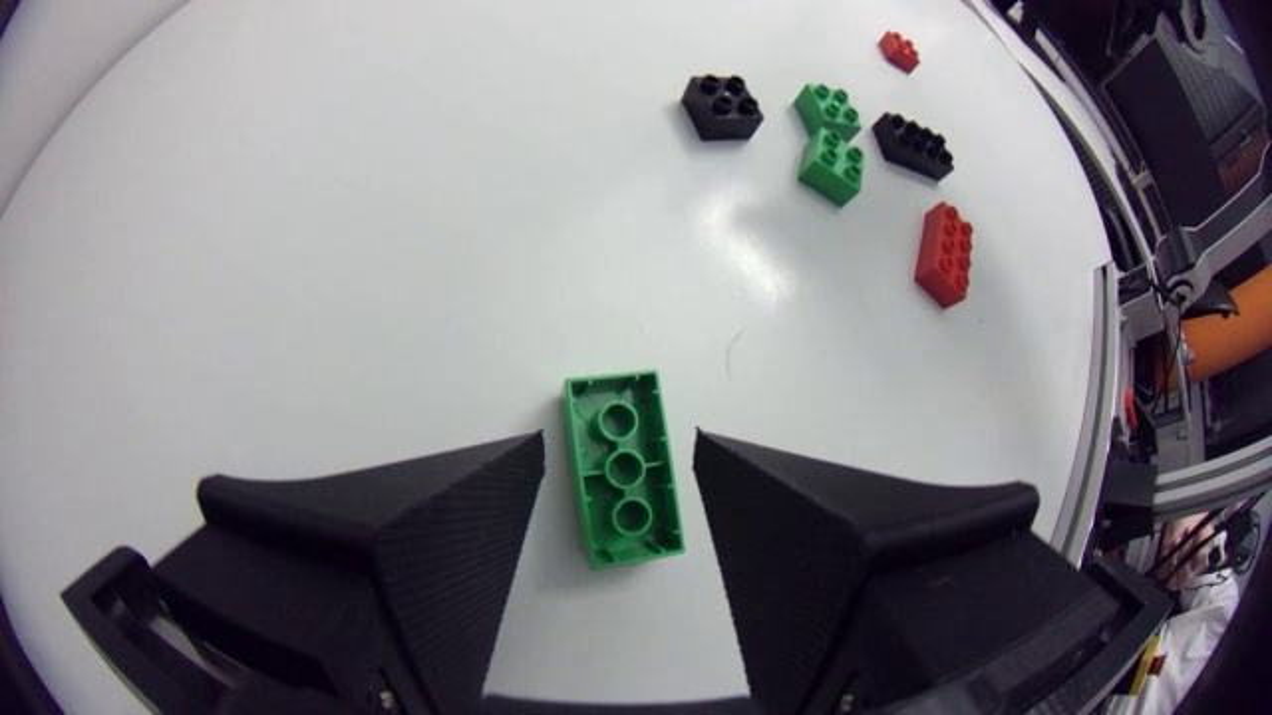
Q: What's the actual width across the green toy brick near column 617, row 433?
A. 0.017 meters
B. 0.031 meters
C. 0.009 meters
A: B.
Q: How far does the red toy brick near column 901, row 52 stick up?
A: 0.022 meters.
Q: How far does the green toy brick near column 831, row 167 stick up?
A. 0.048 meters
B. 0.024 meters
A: B.
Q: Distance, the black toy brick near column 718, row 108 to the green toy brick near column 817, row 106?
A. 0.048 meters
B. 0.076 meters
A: B.
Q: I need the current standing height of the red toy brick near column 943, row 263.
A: 0.024 meters.
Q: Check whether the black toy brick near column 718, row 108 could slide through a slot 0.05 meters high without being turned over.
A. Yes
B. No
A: A.
